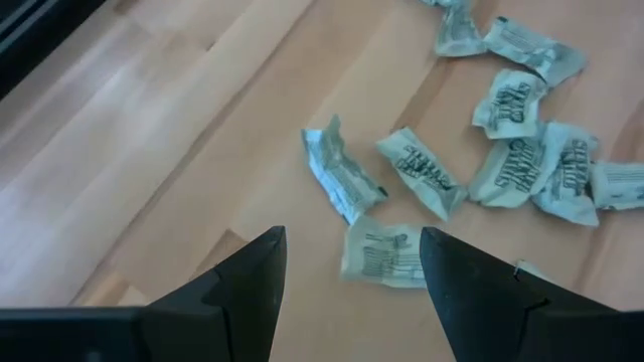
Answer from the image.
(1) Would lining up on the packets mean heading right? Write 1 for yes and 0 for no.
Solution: 1
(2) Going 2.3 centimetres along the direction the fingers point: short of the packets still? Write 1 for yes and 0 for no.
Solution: 1
